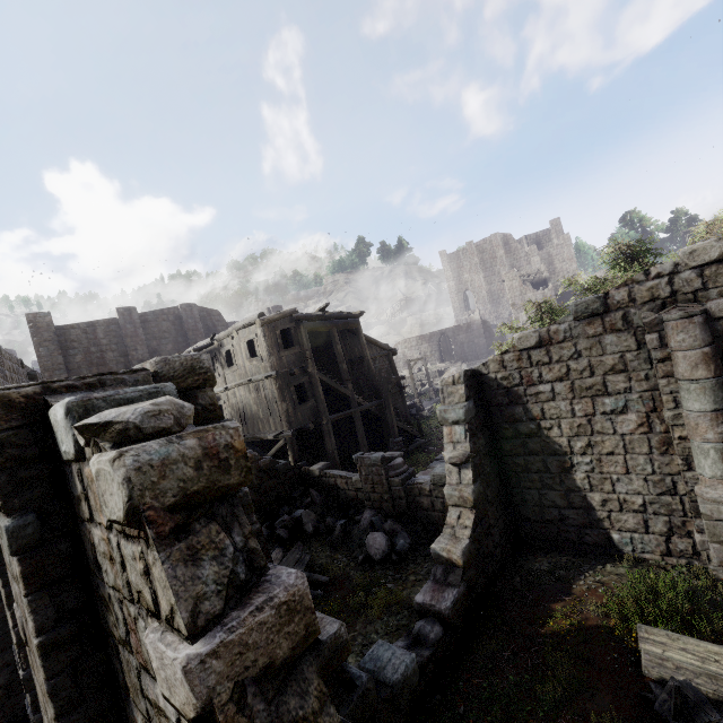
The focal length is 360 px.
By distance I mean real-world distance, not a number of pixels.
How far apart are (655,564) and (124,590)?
10.7 metres

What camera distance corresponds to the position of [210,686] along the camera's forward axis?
1.75m

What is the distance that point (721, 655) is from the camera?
526cm

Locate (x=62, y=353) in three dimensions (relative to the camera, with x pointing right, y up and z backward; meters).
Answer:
(-20.43, 0.58, -24.72)

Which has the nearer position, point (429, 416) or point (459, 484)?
point (459, 484)

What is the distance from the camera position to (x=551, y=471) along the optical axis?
9539 mm

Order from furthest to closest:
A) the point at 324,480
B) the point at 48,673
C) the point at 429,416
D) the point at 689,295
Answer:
the point at 429,416, the point at 324,480, the point at 689,295, the point at 48,673

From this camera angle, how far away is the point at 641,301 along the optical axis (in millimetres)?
7859

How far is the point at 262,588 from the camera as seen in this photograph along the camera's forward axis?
7.20 feet

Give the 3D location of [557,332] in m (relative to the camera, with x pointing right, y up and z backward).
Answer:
(4.86, 0.71, -8.97)

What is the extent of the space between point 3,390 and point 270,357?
46.4ft

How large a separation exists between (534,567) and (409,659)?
4.73 metres

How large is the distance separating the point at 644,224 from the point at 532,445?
270 ft

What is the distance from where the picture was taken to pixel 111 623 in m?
2.84

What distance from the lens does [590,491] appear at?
356 inches

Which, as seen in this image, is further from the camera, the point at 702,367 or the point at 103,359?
the point at 103,359

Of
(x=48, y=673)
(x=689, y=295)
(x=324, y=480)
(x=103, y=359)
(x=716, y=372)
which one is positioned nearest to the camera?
(x=48, y=673)

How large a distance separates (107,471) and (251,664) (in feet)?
4.34

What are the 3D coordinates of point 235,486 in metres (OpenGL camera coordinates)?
(-0.84, -0.83, -2.40)

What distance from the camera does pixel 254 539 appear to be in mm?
2457

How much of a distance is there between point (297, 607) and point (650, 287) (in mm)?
9127

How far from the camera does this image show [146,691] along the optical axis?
2.48 meters

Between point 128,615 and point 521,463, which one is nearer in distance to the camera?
point 128,615
